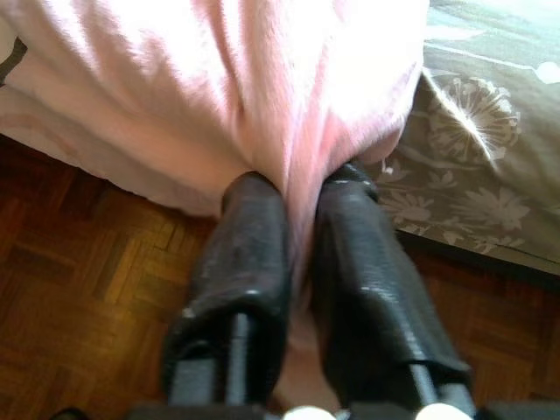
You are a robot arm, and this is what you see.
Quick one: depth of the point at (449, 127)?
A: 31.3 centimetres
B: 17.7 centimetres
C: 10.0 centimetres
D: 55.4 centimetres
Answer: A: 31.3 centimetres
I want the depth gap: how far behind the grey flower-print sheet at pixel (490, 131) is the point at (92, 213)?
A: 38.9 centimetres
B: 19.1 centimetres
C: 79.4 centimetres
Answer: A: 38.9 centimetres
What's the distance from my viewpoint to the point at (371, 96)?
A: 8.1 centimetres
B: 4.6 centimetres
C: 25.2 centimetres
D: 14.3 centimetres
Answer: A: 8.1 centimetres
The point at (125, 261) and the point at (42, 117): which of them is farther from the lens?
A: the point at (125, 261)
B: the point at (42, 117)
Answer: A: the point at (125, 261)
